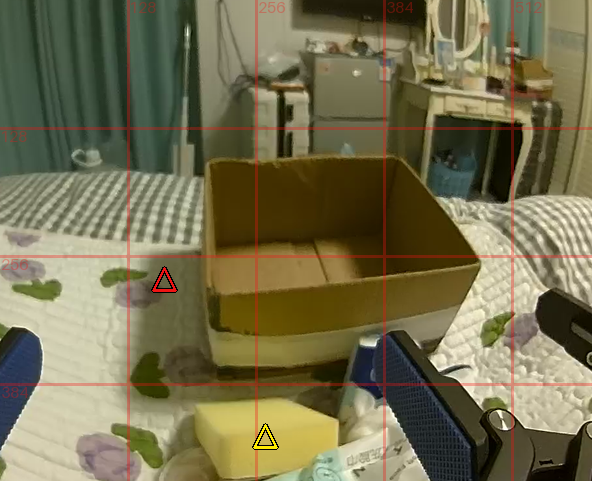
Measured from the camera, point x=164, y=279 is 0.40 m away.
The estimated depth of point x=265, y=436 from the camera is 0.20 m.
